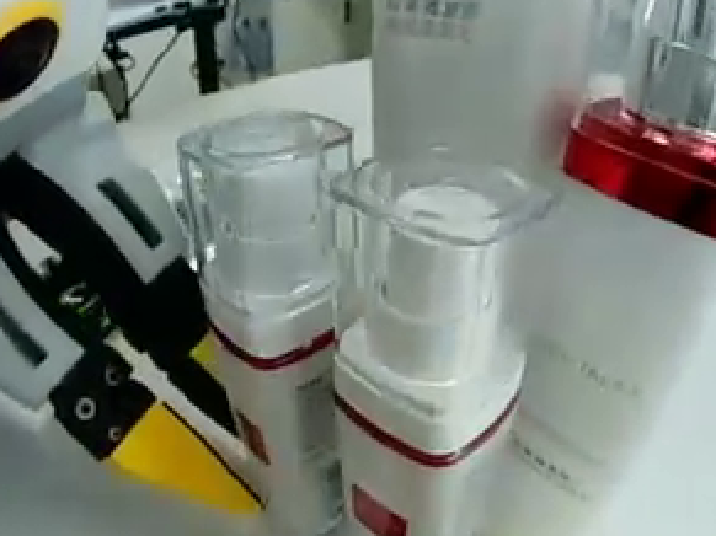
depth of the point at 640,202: 7.3 centimetres.
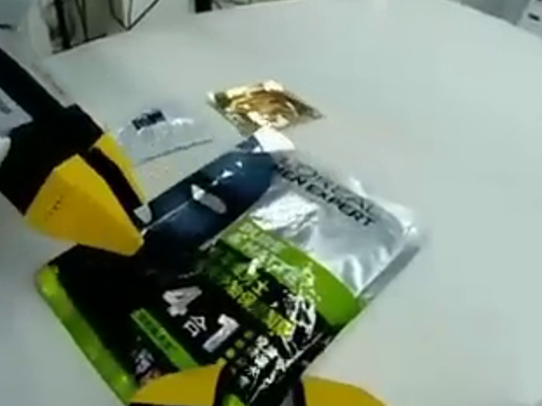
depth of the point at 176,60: 34.2 centimetres.
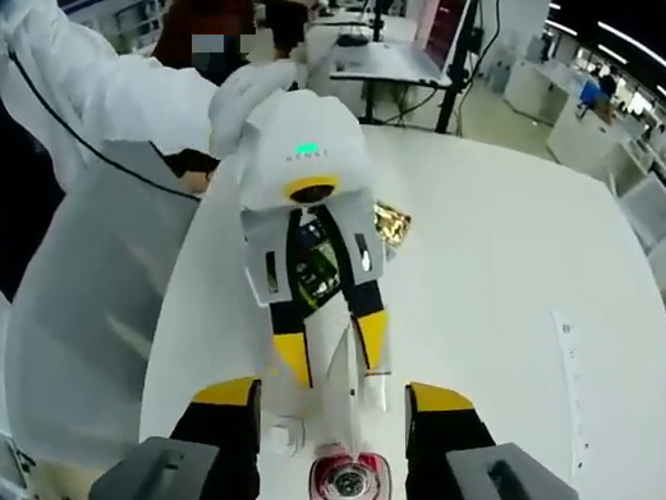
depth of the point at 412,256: 36.8 centimetres.
